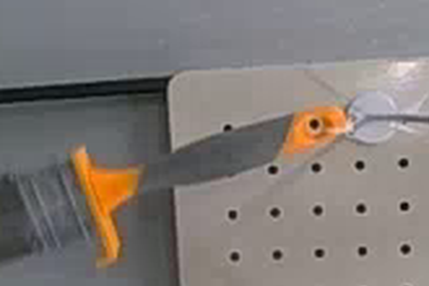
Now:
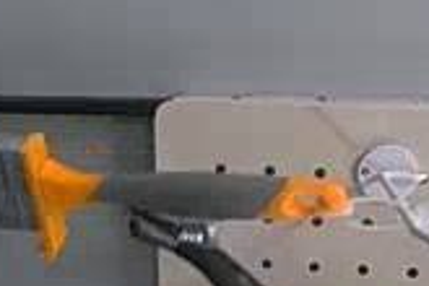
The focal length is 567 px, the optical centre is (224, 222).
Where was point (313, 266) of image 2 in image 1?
[317, 209]
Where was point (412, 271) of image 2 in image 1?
[404, 205]
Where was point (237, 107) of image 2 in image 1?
[239, 74]
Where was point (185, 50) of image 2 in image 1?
[188, 38]
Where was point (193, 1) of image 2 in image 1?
out of view
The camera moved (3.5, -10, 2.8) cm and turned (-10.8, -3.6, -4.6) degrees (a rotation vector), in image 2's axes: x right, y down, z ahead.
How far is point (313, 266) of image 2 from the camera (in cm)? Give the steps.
In image 1: (317, 209)
Lens distortion: small
Corrected for the turn = (317, 209) rotated by (10.8, 3.6, 4.6) degrees = (362, 109)
Parallax in y = 109 - 266 = -157 px
Pixels from centre = 109 - 222 = -113 px
Depth = (focal length * move down - pixels from centre * move ahead) / parallax = (567 * (-10) - (-113) * 2.8) / (-157) = (-5670 - (-316.4)) / (-157) = -5353.6 / (-157) = 34.1 cm
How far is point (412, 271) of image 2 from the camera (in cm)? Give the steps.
In image 1: (404, 205)
Lens distortion: small
Corrected for the turn = (404, 205) rotated by (10.8, 3.6, 4.6) degrees = (454, 111)
Parallax in y = 111 - 271 = -160 px
Pixels from centre = 111 - 222 = -111 px
Depth = (focal length * move down - pixels from centre * move ahead) / parallax = (567 * (-10) - (-111) * 2.8) / (-160) = (-5670 - (-310.8)) / (-160) = -5359.2 / (-160) = 33.5 cm
